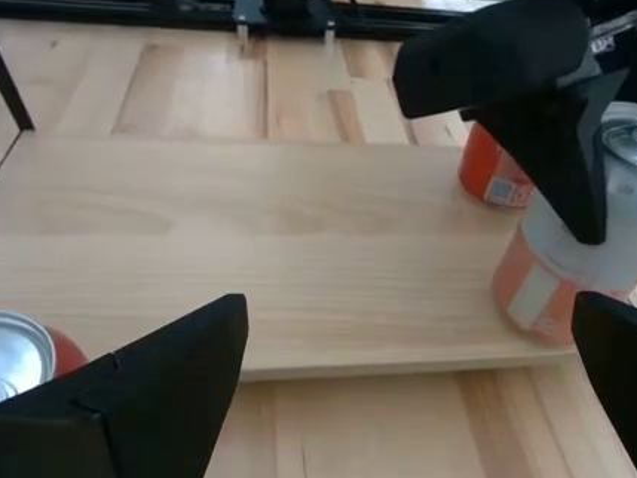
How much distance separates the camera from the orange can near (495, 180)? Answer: ~33.4 centimeters
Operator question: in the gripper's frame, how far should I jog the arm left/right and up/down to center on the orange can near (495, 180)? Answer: Right: 7.5 centimeters, down: 3.1 centimeters
